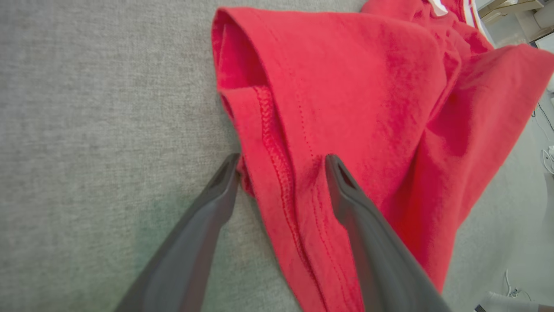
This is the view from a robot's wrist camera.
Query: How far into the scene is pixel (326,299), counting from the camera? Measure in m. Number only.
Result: 0.106
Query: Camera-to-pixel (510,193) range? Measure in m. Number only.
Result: 0.249
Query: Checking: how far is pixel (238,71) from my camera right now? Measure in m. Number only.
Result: 0.103
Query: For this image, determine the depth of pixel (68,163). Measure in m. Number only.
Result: 0.076
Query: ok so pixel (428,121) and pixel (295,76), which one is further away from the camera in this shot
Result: pixel (428,121)
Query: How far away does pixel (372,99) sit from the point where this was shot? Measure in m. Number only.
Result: 0.126
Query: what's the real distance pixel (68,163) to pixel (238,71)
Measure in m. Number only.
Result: 0.078
